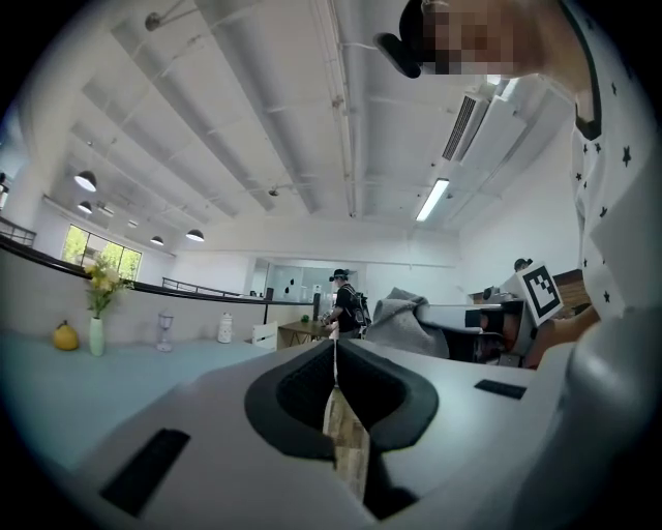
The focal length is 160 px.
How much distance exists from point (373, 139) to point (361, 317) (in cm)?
266.3

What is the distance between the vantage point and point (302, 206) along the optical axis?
407.9 cm

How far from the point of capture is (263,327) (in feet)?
3.692

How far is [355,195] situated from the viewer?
3248mm

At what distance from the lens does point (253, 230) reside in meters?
4.618

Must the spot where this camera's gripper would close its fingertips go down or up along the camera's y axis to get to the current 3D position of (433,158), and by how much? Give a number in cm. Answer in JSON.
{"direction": "up", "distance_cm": 182.2}

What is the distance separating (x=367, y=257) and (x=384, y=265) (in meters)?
0.462

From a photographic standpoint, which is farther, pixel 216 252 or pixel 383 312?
pixel 216 252

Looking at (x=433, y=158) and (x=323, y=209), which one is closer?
(x=433, y=158)

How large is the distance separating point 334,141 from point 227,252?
14.844 ft

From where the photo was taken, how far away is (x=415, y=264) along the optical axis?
11.832 feet

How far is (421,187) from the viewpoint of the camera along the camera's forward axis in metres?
2.750

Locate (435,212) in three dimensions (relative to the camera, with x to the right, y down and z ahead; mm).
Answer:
(2463, -1174, 3203)

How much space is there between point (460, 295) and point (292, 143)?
4965mm

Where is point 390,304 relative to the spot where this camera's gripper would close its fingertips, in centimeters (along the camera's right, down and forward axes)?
(6.2, -0.2, 6.7)

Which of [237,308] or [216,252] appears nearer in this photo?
[237,308]

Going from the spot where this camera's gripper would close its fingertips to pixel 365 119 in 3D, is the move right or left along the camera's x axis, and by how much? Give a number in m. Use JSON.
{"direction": "right", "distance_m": 0.474}

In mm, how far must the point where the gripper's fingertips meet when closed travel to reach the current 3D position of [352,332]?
1866

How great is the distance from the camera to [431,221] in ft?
11.652

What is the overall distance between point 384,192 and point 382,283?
212.2 centimetres

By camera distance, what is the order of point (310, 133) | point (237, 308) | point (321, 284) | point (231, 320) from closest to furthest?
point (231, 320) → point (237, 308) → point (310, 133) → point (321, 284)

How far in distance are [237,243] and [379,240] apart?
432.0cm

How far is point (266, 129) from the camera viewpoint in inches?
75.07

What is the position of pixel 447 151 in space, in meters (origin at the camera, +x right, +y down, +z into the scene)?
(1.362, -1.307, 1.356)

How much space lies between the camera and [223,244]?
181.98 inches

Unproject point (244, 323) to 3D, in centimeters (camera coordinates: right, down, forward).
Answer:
(-71.1, 50.0, 112.8)

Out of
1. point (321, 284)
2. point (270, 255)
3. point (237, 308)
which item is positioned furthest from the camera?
point (321, 284)
